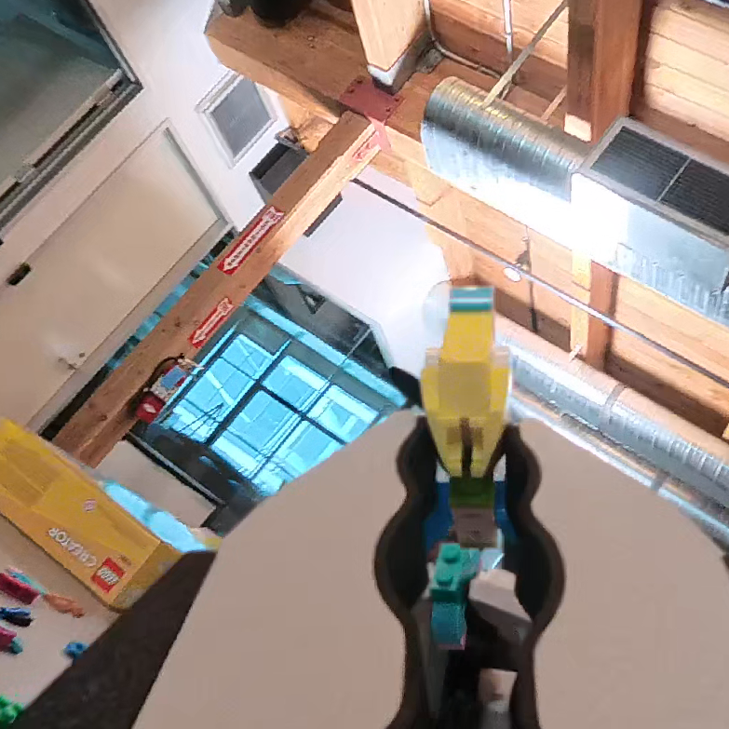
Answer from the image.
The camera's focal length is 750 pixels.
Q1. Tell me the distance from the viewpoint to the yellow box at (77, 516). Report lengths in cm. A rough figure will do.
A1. Roughly 60 centimeters.

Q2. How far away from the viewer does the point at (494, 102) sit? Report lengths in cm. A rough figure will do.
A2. Roughly 335 centimeters.

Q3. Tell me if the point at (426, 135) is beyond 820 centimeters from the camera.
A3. Nope.

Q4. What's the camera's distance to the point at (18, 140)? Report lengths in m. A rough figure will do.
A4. Roughly 4.78 meters.

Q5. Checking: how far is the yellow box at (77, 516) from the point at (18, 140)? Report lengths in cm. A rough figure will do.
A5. Roughly 467 centimeters.

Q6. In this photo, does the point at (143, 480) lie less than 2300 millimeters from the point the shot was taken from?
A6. Nope.

